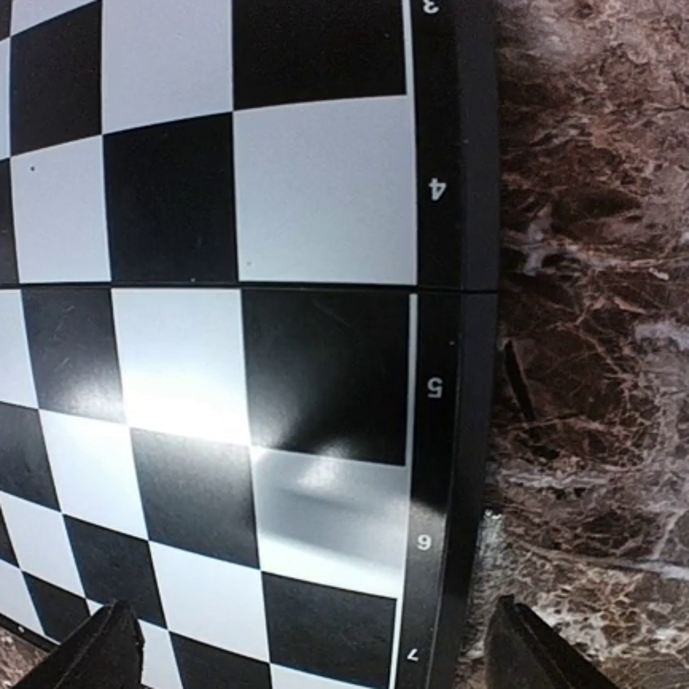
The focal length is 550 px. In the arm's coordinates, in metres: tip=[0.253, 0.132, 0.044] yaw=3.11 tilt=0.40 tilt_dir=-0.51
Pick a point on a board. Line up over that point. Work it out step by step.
Board: at (158, 233)
Going straight down, the gripper lands at: (344, 583)
Offset right in the image ≈ -0.038 m
Offset up in the image ≈ 0.072 m
Image right, in the arm's axes = (cos(yaw), sin(yaw)) = (cos(3.11), sin(3.11)) = (-1.000, 0.032)
Image up, in the arm's axes = (-sin(yaw), cos(yaw)) = (-0.032, -1.000)
Move = offset right × image right + offset up × image up = -0.038 × (-1.000, 0.032) + 0.072 × (-0.032, -1.000) = (0.036, -0.073) m
Goal = tip + move = (0.253, 0.132) + (0.036, -0.073) = (0.289, 0.059) m
Length of the move = √(0.036² + (-0.073)²) = 0.081 m
Already lined up (within 0.02 m)? 0.081 ≥ 0.02, so no
